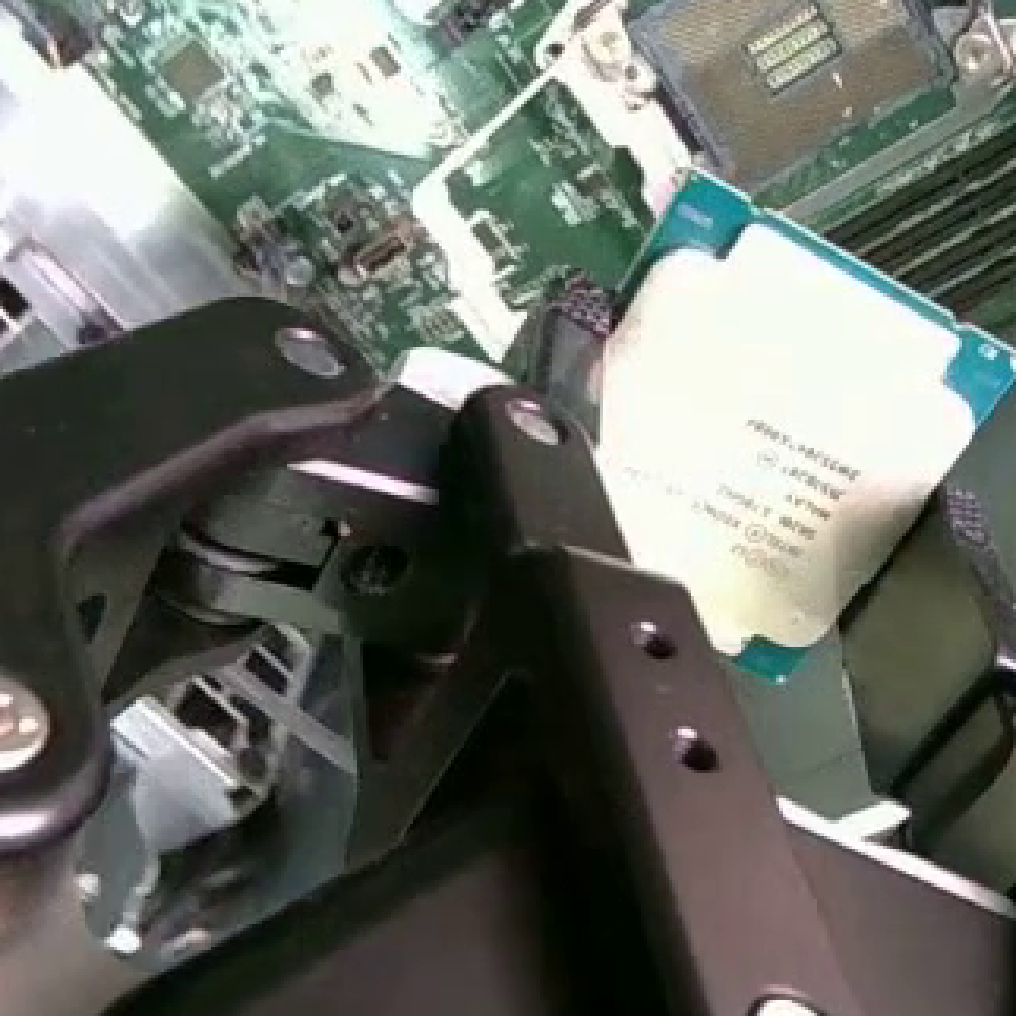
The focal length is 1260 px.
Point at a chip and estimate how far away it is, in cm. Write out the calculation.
Position in the image: (806, 421)
Edges: (603, 347), (911, 526)
Span in the image = sqrt((911 - 603)**2 + (526 - 347)**2) = 356 px
Physical span ~ 4.2 cm
Distance from the camera = focal length * physical span / span in the image = 1260 * 4.2 / 356 = 14.9 cm
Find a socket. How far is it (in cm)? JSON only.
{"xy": [806, 26], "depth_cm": 28.3}
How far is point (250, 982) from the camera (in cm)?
6.1
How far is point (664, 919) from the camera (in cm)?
6.8
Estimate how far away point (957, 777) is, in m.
0.126
